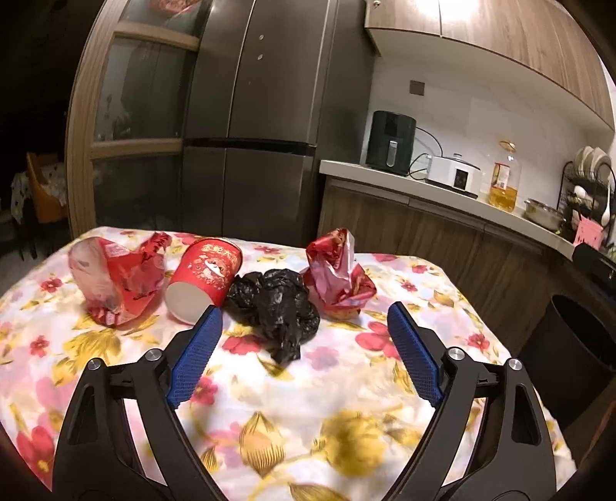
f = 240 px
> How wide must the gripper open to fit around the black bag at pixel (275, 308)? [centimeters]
approx. 9.2 centimeters
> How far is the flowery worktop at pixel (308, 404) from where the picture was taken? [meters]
approx. 0.145 meters
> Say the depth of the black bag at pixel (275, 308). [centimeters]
approx. 18.6 centimeters
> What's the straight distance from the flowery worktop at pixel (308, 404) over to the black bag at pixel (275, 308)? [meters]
approx. 0.082 meters
